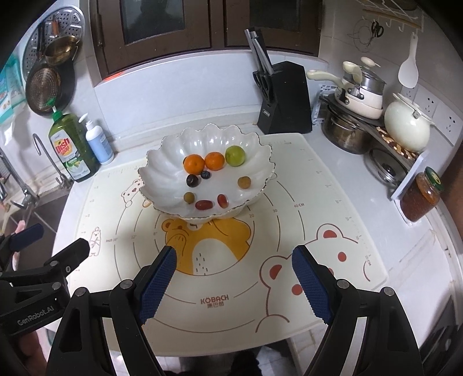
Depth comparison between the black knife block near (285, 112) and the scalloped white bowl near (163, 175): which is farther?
Farther: the black knife block

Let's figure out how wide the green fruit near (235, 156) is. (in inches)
Something like 1.8 inches.

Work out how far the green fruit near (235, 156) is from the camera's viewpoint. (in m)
It's about 0.392 metres away.

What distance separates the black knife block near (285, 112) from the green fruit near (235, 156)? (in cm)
It's about 21.7 centimetres.

